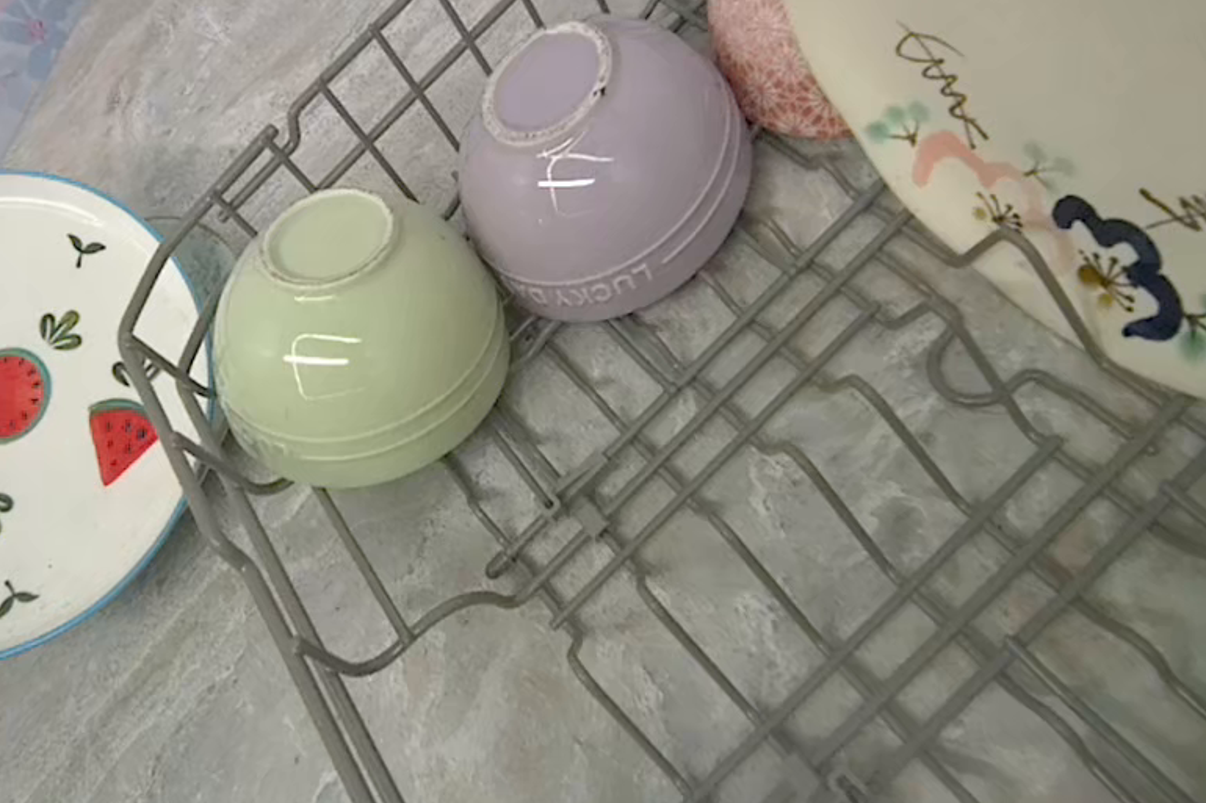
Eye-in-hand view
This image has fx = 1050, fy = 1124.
Prompt: Is the green bowl at 362,309 too wide to grasp if the fingers open to 0.05 m?
Response: yep

Prompt: To get to the green bowl at 362,309, what vertical direction in the photo does the pink bowl at 758,54 need to move in?
Response: down

Prompt: Pretend the robot grabs the pink bowl at 758,54 and brings it to the cream plate at 1166,41. Does the gripper carry it left or right in the frame?
Response: right

Prompt: Take the green bowl at 362,309 as the reference point: in the frame, is the cream plate at 1166,41 up or down from it?
Response: up

Prompt: Taking the cream plate at 1166,41 as the fixed target, in which direction, right or left, must the green bowl at 362,309 travel within the frame?
Response: right

